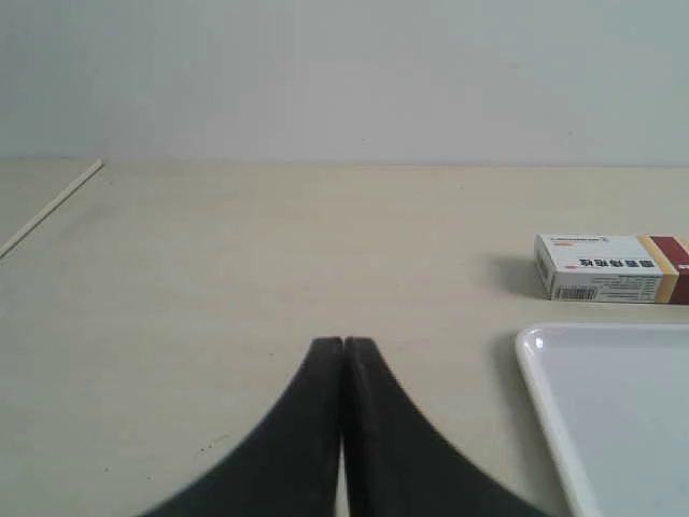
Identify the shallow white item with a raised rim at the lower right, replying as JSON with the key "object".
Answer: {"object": "tray"}
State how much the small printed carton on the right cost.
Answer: I can't tell the carton's price from the photo.
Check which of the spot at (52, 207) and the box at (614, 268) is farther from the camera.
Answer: The spot at (52, 207)
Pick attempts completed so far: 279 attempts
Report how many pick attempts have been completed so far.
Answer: So far, 279 attempts have been completed.
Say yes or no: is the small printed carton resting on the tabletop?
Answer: Yes, it is.
